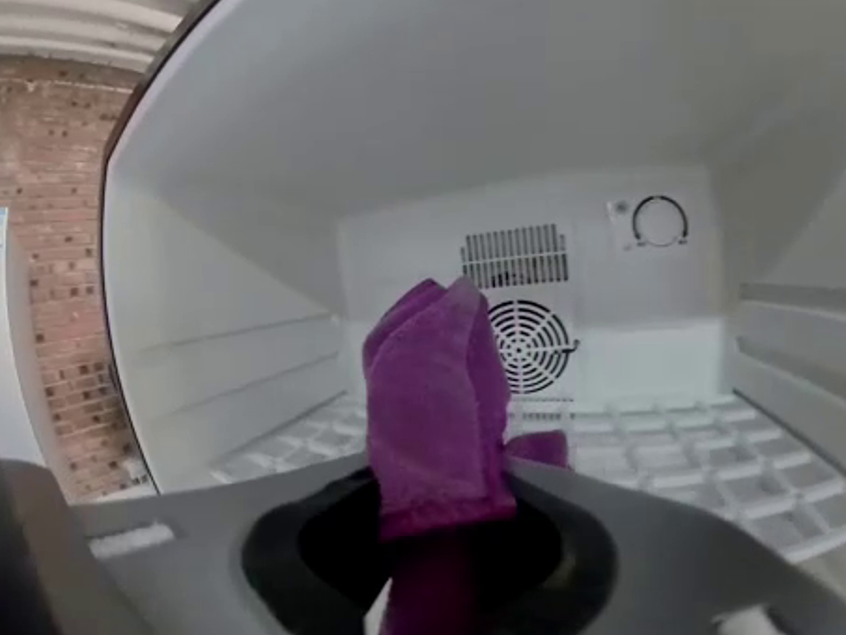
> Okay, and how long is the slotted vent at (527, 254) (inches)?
3.4 inches.
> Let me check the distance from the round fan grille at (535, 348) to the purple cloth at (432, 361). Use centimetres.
roughly 15.0 centimetres
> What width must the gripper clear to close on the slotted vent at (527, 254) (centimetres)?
I'd estimate 4.6 centimetres.
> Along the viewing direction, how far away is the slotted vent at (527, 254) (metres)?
The slotted vent at (527, 254) sits about 0.218 metres away.
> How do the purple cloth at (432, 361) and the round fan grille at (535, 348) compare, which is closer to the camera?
It looks like the purple cloth is nearer.
